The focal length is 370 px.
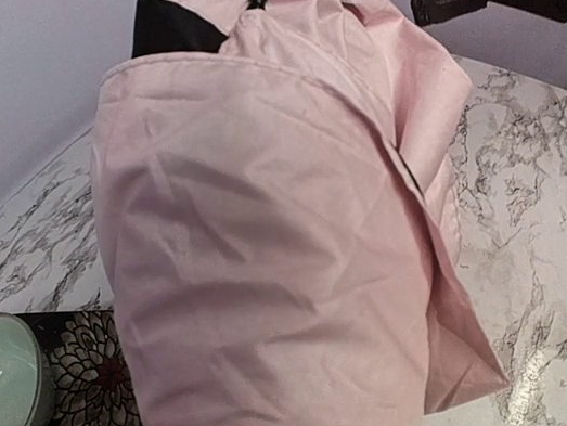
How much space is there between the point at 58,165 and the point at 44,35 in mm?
204

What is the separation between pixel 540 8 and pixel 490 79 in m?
0.383

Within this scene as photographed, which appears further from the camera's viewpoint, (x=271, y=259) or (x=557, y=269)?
(x=557, y=269)

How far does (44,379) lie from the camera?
0.200m

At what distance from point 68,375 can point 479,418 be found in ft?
1.003

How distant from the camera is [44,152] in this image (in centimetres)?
50.2

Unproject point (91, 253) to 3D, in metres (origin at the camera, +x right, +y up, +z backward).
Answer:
(-0.204, -0.042, -0.352)

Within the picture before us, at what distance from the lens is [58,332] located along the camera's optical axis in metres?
0.274

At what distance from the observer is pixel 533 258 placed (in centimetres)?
27.4

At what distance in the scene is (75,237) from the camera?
37.0cm

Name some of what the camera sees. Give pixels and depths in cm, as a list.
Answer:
- mat [93,388]: 24.4 cm

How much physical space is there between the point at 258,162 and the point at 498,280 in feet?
0.955

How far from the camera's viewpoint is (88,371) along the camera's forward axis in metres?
0.253

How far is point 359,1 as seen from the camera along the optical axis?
85 mm

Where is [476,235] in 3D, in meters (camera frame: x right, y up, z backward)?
(0.175, -0.020, -0.300)

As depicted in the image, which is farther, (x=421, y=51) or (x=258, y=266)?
(x=421, y=51)

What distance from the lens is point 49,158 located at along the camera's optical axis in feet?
1.622

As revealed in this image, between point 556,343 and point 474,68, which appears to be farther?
point 474,68
